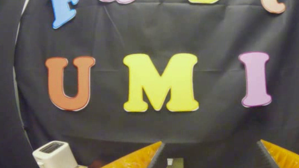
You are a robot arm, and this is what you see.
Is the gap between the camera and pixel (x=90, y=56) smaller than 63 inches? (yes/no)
Yes.

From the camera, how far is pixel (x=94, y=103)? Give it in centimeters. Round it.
Close to 85 centimeters.

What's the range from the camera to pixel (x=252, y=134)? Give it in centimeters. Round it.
I'd estimate 72 centimeters.

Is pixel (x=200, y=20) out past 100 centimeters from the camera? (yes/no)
No.

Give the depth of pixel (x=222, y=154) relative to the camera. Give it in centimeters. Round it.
Somewhere near 75 centimeters.

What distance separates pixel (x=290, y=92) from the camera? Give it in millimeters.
Depth: 668 millimeters.

